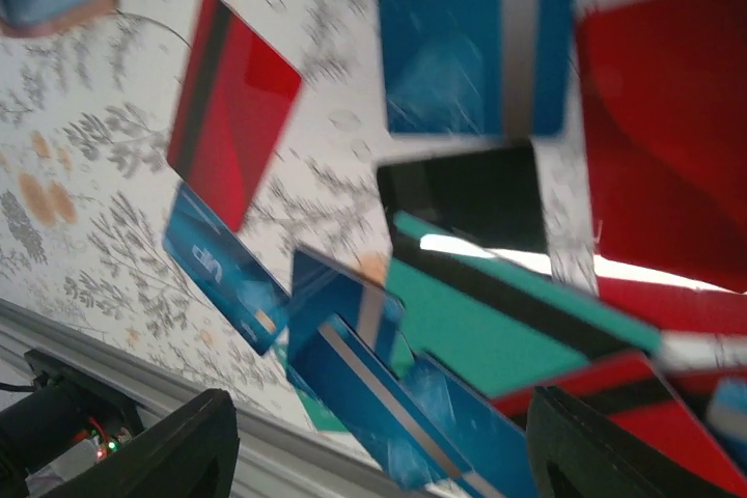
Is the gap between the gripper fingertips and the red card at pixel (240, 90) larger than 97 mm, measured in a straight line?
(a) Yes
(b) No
(a) Yes
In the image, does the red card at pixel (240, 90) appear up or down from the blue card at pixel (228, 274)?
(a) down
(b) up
(b) up
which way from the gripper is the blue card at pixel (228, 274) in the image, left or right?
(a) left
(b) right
(a) left
